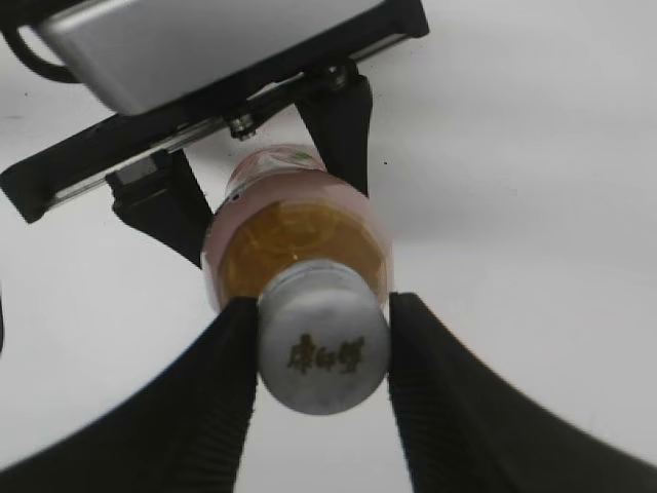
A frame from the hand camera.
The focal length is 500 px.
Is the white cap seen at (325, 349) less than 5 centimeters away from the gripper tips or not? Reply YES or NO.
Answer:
YES
